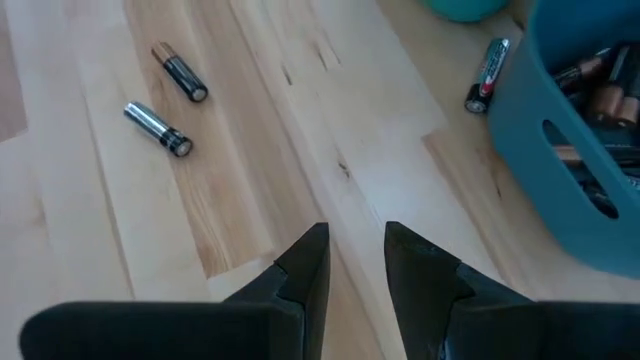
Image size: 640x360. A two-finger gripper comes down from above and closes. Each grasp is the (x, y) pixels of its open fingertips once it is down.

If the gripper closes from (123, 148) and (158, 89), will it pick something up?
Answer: Yes

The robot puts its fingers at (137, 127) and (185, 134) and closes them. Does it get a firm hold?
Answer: No

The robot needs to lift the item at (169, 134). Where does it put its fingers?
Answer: [[143, 150], [179, 111]]

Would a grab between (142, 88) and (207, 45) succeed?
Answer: Yes

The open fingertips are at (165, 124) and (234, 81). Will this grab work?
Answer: No

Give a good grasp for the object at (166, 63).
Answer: [[161, 90], [203, 59]]

